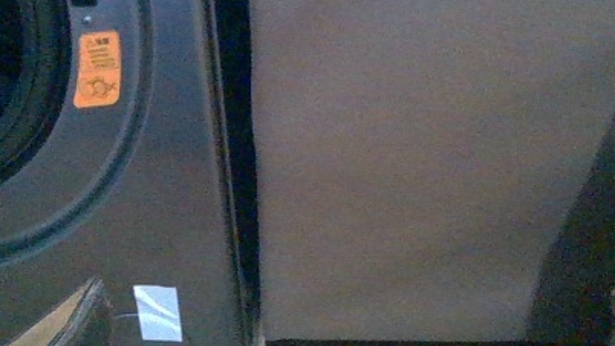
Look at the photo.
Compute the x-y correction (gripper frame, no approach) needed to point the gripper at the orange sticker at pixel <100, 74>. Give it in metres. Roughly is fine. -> Left by 0.14 m, then down by 0.09 m.
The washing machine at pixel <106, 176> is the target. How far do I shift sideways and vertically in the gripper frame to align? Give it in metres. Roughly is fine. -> Left by 0.15 m, then down by 0.17 m.
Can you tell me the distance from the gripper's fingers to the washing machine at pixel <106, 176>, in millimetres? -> 378 mm.
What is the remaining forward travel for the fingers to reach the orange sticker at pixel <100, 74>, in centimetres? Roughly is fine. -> 30 cm.
